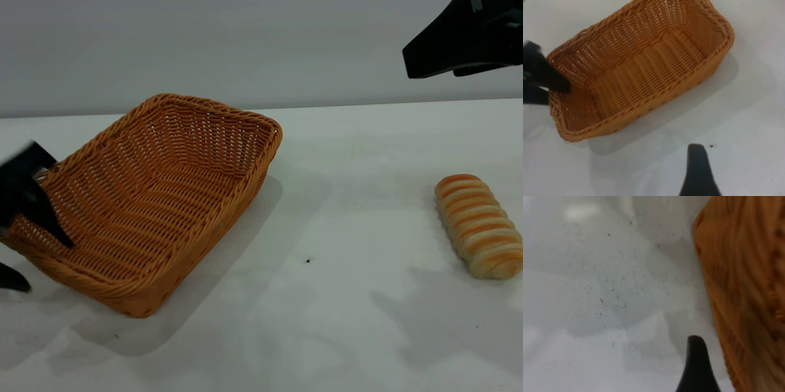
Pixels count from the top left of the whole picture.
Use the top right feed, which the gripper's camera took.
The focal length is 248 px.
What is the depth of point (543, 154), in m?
0.46
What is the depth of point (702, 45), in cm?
41.7
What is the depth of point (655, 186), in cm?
36.9
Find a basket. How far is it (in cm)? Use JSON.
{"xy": [641, 69], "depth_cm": 45.2}
